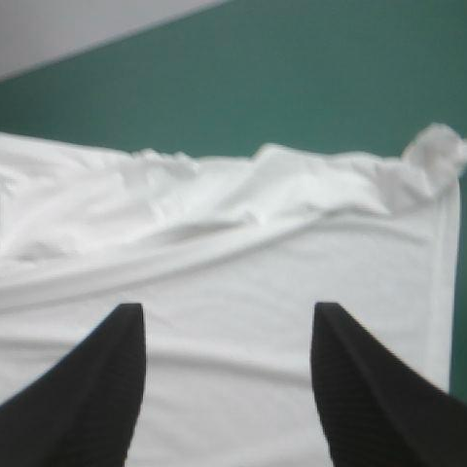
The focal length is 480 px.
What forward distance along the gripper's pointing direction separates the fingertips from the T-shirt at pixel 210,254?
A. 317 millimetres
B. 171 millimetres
A
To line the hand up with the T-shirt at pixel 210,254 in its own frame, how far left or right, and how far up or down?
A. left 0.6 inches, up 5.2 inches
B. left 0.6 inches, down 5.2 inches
B
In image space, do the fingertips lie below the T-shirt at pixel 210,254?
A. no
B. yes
B
